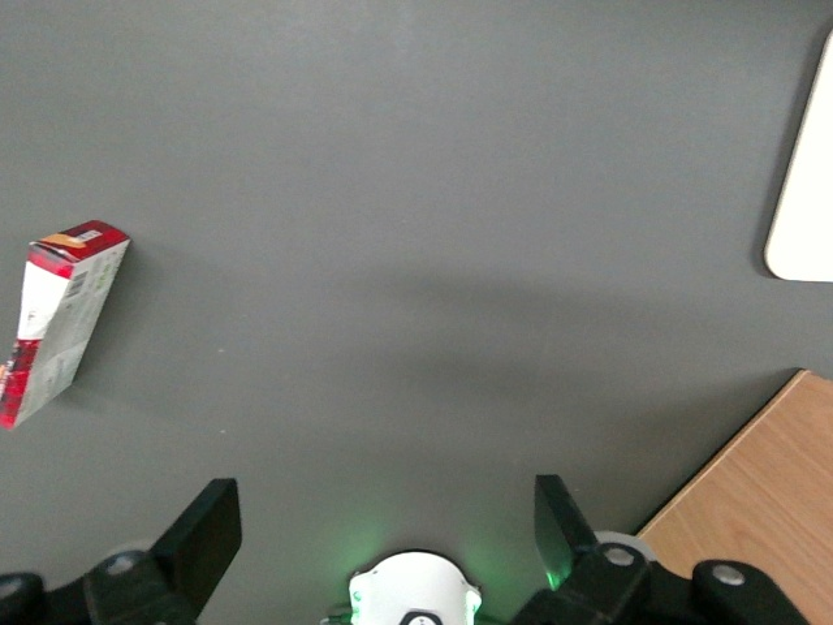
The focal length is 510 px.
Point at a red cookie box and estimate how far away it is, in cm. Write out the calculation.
Pixel: (60, 319)
Edges: (4, 428), (88, 223)
Size in the image = √((88 − 4)² + (428 − 223)²) = 222 px
Actual size ≈ 22.6 cm
Distance from the camera = focal length × actual size ÷ size in the image = 510 × 22.6 ÷ 222 = 51.9 cm
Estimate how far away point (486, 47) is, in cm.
48.6
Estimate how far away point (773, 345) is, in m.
0.594
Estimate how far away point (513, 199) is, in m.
0.536
